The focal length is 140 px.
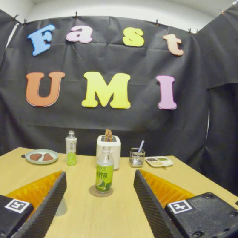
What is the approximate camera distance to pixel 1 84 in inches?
30.35

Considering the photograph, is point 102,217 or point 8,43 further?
point 8,43

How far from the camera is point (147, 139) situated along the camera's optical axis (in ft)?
3.231

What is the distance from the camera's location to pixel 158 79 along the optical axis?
3.288 feet

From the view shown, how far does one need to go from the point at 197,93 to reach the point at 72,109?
102.4cm

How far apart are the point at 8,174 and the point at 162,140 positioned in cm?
100.4

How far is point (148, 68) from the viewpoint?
1.013 m

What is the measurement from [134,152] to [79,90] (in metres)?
0.611

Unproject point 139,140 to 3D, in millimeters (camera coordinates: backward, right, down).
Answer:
(-978, 150, 183)

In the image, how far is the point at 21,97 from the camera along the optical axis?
0.837 meters

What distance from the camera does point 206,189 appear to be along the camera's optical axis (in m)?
0.418

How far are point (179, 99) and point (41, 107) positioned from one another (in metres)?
1.048

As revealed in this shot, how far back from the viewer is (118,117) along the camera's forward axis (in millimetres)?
967

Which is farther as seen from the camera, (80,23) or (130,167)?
(80,23)

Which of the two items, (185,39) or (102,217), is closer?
(102,217)

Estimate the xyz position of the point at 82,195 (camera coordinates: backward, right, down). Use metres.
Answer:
(-0.405, -0.119, 0.313)

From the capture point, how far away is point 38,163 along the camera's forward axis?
58.4 cm
